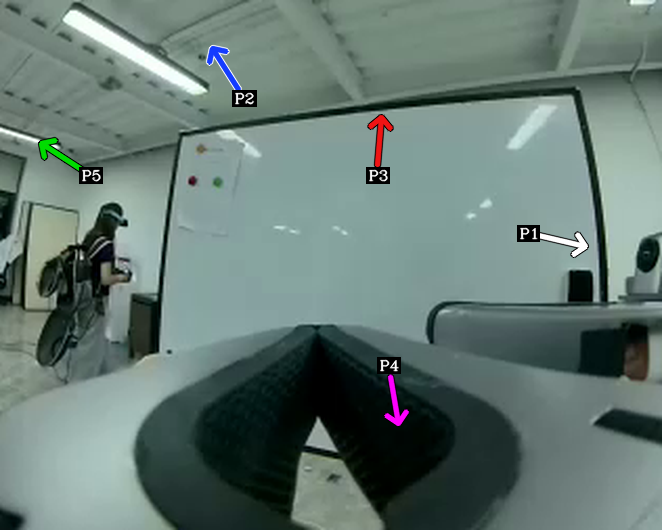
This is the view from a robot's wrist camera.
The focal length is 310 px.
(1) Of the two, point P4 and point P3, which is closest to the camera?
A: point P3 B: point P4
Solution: B
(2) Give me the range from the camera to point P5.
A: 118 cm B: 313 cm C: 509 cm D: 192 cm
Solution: B
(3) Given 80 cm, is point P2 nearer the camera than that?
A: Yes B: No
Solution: B
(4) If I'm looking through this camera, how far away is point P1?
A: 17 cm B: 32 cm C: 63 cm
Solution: C
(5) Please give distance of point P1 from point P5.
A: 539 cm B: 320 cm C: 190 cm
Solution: A
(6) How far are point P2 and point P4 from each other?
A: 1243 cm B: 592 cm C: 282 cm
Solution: C
